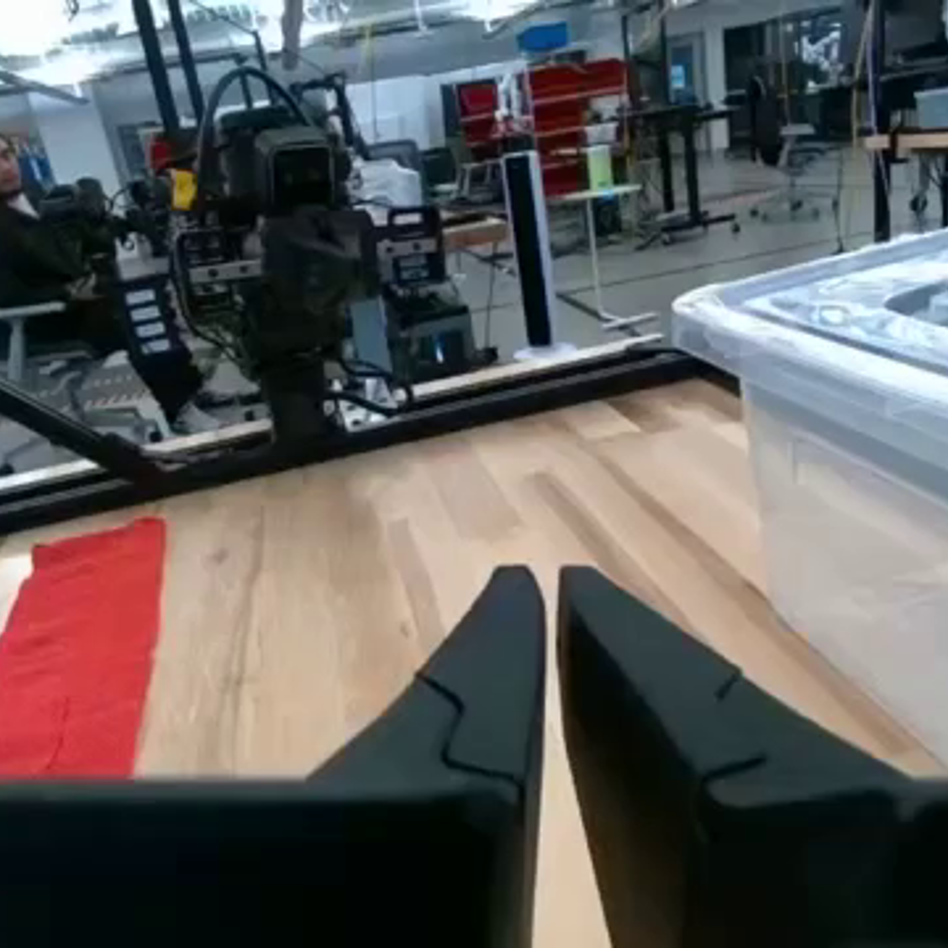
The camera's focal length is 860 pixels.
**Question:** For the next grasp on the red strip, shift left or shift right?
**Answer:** Looks like left.

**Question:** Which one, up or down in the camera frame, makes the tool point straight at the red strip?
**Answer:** Nudge it down.

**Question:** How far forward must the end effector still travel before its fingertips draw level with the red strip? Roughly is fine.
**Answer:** Approximately 11 inches.

